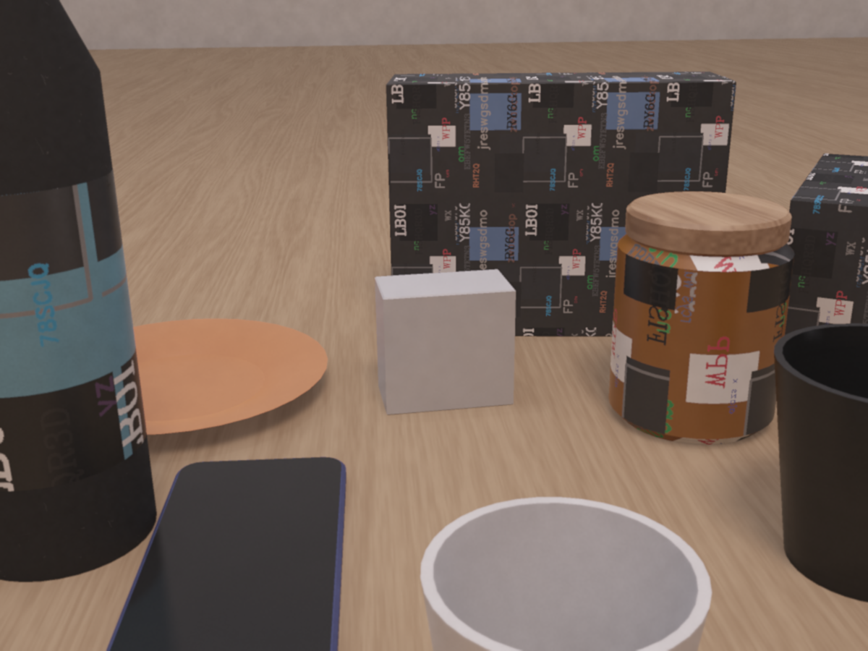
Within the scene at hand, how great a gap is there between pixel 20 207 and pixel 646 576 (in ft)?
0.762

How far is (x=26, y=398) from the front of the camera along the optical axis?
33.6 cm

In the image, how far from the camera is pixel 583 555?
258mm

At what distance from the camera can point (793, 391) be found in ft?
1.097

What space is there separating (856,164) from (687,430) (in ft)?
0.802

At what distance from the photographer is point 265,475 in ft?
1.382

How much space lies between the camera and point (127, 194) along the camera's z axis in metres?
1.037

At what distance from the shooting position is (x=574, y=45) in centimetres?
336.5

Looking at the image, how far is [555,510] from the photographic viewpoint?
257 millimetres

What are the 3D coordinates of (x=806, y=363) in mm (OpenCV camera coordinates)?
(149, 15, 376)

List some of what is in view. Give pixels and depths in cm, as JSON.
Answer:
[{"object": "jar", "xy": [699, 315], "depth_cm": 43.4}]

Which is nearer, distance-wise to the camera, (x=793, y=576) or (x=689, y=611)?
(x=689, y=611)

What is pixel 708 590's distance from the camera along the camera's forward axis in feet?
0.719

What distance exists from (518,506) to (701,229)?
216 mm

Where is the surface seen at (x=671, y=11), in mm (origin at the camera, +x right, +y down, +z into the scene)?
(907, -1199, 3582)

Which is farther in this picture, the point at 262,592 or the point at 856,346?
the point at 856,346

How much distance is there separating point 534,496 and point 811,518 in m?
0.119

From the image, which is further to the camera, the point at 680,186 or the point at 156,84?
the point at 156,84
